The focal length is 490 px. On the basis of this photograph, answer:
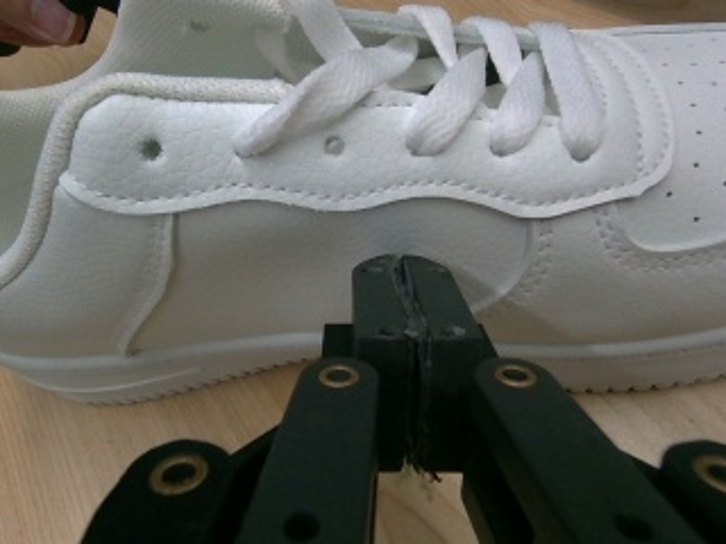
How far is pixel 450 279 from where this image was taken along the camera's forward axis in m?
0.094

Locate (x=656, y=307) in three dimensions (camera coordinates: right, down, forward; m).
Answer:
(0.063, 0.008, 0.106)

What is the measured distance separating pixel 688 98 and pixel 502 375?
79 mm

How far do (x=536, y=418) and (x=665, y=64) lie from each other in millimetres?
98

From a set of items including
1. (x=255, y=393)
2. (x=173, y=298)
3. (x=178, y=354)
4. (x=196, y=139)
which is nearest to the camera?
(x=196, y=139)

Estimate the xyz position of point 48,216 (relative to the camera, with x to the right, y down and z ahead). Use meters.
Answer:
(-0.062, -0.011, 0.095)

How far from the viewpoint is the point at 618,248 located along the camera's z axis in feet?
0.315

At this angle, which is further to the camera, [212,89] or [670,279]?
[670,279]

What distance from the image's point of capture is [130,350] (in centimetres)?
13.2

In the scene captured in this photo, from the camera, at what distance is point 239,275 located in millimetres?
107

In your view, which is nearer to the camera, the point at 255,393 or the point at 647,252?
the point at 647,252

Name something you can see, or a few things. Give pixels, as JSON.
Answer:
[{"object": "laces", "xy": [445, 78]}]

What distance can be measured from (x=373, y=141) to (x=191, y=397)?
0.117 metres

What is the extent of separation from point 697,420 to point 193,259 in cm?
13.2

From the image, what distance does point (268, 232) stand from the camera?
97 mm

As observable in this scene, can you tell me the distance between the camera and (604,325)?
10.8 centimetres

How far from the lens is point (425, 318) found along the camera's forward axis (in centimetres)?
8.1

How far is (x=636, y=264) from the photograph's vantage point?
0.097 metres
